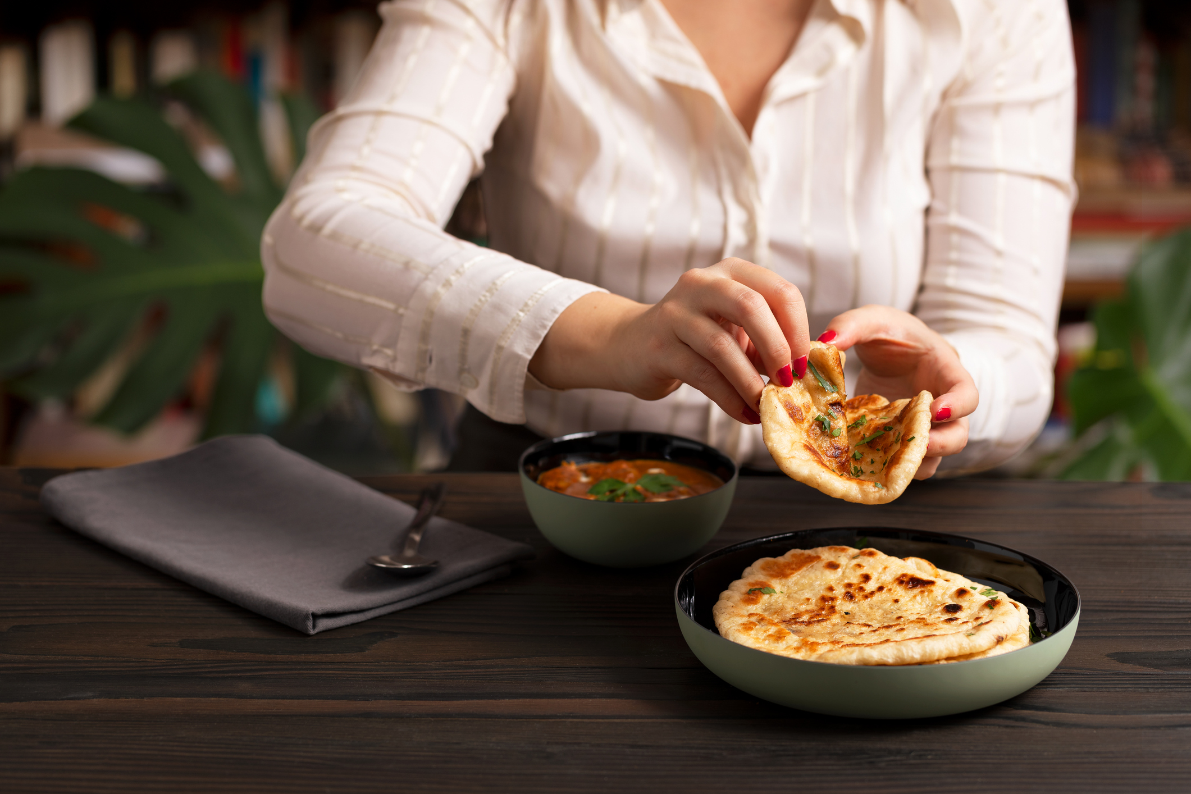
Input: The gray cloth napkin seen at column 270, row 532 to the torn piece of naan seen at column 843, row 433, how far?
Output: Approx. 39.5 centimetres.
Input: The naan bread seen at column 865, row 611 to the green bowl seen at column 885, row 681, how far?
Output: Approx. 9.7 centimetres.
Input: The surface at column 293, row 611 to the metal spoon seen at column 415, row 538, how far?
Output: Approx. 12.0 centimetres.
